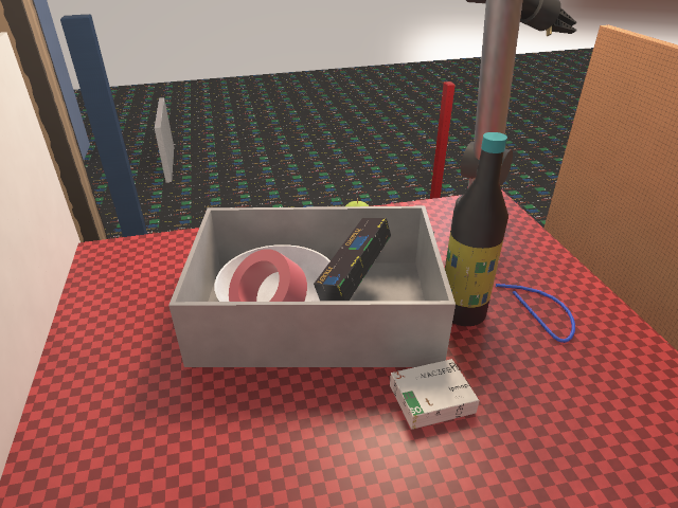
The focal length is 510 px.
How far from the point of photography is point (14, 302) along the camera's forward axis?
26.95 inches

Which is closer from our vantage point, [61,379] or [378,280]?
[61,379]

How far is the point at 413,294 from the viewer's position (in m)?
0.869

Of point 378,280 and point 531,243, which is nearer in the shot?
point 378,280

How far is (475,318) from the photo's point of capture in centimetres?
80.1

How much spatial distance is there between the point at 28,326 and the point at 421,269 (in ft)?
2.049

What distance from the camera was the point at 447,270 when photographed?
782 mm

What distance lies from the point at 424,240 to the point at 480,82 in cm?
29.8

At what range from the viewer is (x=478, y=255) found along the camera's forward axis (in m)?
0.731

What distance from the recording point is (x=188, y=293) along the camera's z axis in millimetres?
731

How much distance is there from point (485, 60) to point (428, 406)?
1.874 feet

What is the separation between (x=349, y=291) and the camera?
74.0 cm

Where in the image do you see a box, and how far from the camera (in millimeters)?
[353, 260], 760 millimeters

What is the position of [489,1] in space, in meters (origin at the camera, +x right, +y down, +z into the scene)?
(0.232, -0.389, 0.790)

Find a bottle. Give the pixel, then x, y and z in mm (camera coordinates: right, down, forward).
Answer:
(478, 236), at (194, -24, 713)

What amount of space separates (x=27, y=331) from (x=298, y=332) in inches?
15.56

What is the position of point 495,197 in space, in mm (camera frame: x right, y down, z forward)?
(212, -77, 696)

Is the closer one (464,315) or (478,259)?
(478,259)

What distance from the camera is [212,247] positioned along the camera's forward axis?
0.884 metres
